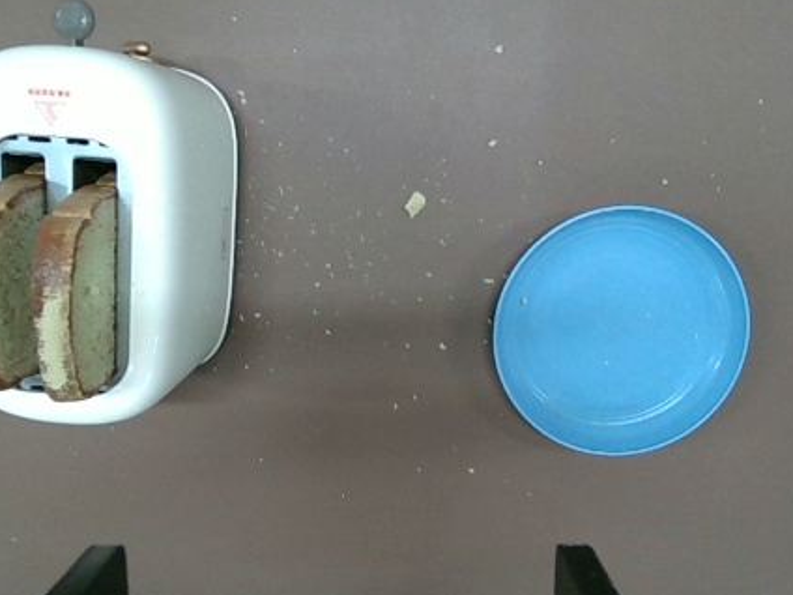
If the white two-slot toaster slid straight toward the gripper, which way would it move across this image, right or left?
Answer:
Right.
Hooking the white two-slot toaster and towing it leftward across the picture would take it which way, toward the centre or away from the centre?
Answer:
Away from the centre.
